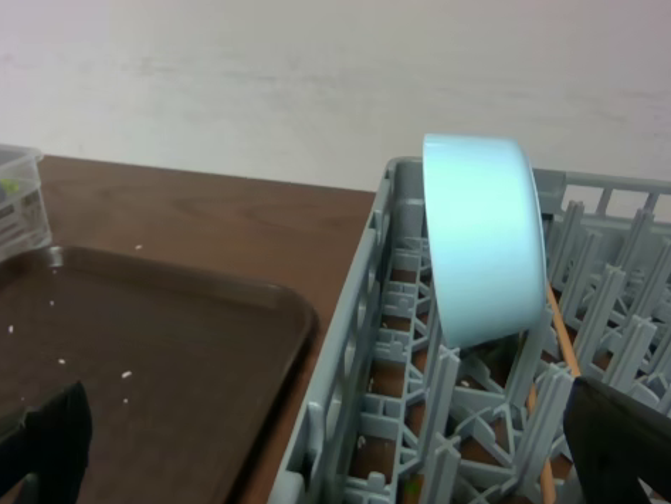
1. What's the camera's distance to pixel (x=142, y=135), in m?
0.670
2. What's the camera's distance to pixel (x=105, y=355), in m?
0.340
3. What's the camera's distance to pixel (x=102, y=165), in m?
0.687
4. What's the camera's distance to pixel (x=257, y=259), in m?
0.473
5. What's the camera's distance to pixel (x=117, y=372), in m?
0.327
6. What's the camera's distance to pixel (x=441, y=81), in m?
0.544
